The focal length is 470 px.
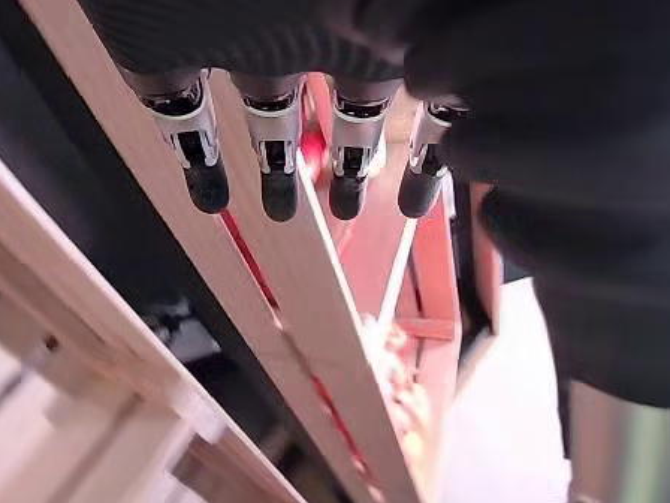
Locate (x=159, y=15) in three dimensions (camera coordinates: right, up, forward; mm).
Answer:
(-27, 35, 76)

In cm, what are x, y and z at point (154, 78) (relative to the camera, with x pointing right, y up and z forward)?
(-3.6, 3.4, 9.7)

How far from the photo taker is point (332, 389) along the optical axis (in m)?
0.458

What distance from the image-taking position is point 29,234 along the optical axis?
1.035 ft

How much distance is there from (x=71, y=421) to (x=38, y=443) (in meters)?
0.037

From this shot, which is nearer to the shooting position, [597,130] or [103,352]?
[597,130]

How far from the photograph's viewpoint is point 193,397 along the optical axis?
41.6 centimetres

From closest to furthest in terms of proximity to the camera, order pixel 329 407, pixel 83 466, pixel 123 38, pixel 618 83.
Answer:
pixel 618 83, pixel 123 38, pixel 83 466, pixel 329 407

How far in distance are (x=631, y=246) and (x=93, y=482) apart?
17.75 inches

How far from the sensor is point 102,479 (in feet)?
1.244

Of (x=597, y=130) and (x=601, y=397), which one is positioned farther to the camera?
(x=601, y=397)

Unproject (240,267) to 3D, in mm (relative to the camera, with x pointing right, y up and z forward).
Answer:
(-73, -13, 360)

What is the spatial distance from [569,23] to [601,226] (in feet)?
0.085

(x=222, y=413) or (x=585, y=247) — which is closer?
(x=585, y=247)

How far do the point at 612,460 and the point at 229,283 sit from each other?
1.038 ft

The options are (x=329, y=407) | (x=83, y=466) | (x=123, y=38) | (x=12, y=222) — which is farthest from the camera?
(x=329, y=407)

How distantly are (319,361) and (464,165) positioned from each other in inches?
14.80

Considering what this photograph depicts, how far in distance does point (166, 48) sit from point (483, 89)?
5.4 centimetres

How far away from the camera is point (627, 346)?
0.244ft

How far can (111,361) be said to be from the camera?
440mm

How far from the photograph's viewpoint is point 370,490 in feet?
2.231

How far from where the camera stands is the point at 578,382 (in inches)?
3.58

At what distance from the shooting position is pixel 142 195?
0.337 m
